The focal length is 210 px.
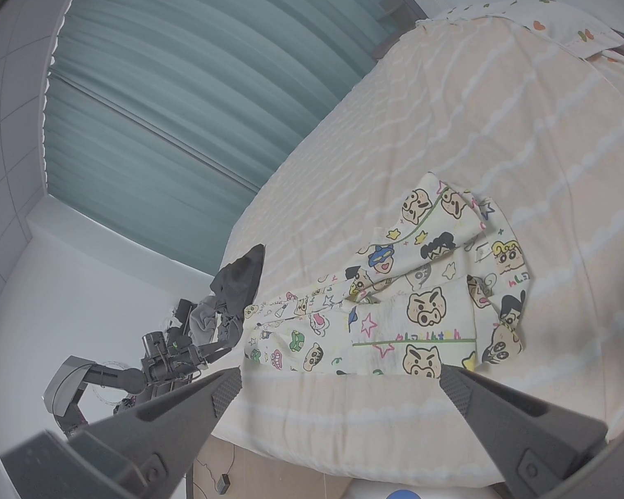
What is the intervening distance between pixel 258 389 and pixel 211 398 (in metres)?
0.465

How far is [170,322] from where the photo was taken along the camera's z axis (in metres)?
2.264

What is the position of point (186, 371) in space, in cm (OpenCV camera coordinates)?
(-29.7, 27.3, 40.9)

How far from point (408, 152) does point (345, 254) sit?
0.238m

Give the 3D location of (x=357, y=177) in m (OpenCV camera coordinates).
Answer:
(0.108, -0.177, 0.500)

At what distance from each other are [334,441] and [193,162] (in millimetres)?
2053

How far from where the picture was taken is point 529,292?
136mm

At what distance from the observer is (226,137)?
5.068 feet

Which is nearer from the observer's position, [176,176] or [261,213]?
[261,213]

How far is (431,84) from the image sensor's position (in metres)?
0.333

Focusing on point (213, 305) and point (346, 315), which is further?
point (213, 305)

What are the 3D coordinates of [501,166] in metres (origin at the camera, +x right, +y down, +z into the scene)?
(0.243, -0.114, 0.204)

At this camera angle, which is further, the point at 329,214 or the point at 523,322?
the point at 329,214

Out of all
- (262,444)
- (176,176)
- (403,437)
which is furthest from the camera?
(176,176)

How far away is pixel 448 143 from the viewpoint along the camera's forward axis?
0.966 feet

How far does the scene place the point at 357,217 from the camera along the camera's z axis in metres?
0.423

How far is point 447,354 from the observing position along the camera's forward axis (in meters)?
0.159

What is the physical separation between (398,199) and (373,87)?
70.0 cm

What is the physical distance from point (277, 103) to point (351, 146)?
1.099 meters

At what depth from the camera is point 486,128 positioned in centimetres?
23.2

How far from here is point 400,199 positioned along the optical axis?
340 mm

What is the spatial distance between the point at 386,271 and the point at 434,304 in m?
0.087

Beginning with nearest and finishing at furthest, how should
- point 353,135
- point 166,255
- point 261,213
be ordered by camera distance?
point 353,135 → point 261,213 → point 166,255
